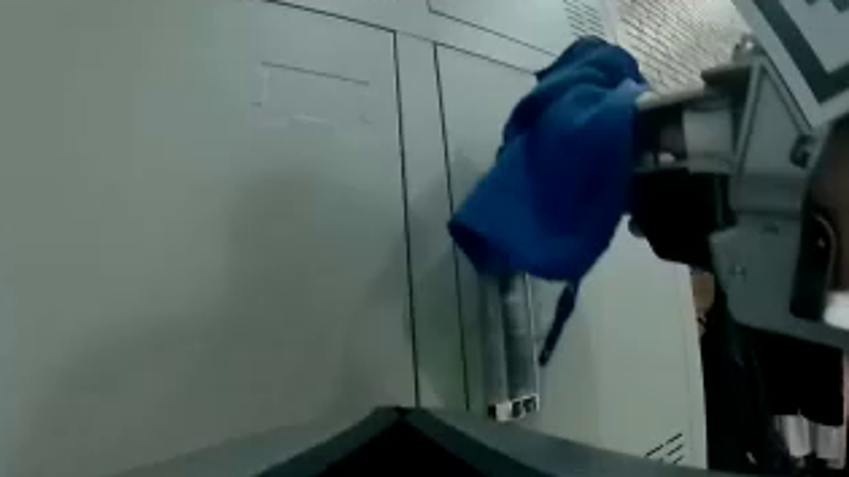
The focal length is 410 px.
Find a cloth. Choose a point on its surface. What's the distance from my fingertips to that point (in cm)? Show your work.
Where the fingertips would meet: at (431, 404), depth ~ 11.0 cm
Cloth: at (548, 208), depth ~ 18.2 cm
Ahead = object depth - fingertip depth = 18.2 - 11.0 = 7.2 cm
Right of the fingertips ~ 5.9 cm
Down from the fingertips ~ -5.7 cm
Total distance = sqrt(ahead**2 + right**2 + down**2) = sqrt(7.2**2 + 5.9**2 + (-5.7)**2) = 10.9 cm
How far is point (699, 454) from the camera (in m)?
0.309
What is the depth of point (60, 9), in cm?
16.6
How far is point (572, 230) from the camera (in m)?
0.178
